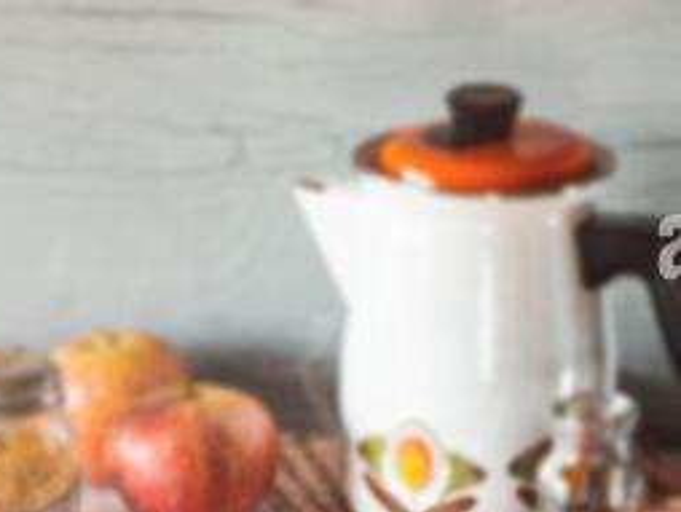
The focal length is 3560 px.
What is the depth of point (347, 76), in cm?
160.1
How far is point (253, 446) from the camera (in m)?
1.53
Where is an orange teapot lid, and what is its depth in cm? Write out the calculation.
Pixel: (486, 148)
Edge pixels: (374, 146), (596, 151)
Size in pixels = sqrt((596 - 374)^2 + (151 - 146)^2) = 222 px
Real size: about 9.2 cm
Distance = focal length * real size / size in pixels = 3560 * 9.2 / 222 = 147.5 cm
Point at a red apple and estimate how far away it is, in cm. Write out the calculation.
Pixel: (197, 462)
Edge pixels: (130, 505), (269, 414)
Size in pixels = sqrt((269 - 130)^2 + (505 - 414)^2) = 166 px
Real size: about 7.1 cm
Distance = focal length * real size / size in pixels = 3560 * 7.1 / 166 = 152.3 cm
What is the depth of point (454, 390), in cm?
149.7
